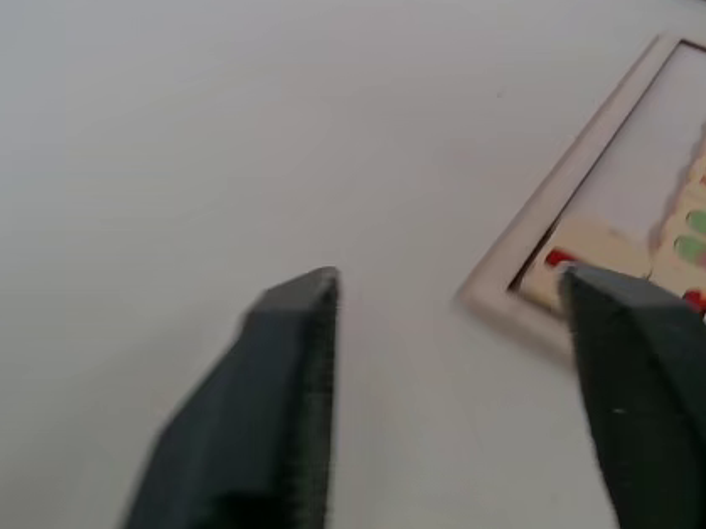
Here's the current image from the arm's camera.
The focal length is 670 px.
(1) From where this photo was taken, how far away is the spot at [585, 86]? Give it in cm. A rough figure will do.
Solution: 25cm.
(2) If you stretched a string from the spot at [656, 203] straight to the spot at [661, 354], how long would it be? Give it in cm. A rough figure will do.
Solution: 15cm.
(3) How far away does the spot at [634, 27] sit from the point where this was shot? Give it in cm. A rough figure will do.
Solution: 29cm.
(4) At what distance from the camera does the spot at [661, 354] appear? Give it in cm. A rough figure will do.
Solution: 7cm.
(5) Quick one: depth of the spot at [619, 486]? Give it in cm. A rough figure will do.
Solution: 8cm.
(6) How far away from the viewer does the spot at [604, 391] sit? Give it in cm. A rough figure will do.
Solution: 8cm.
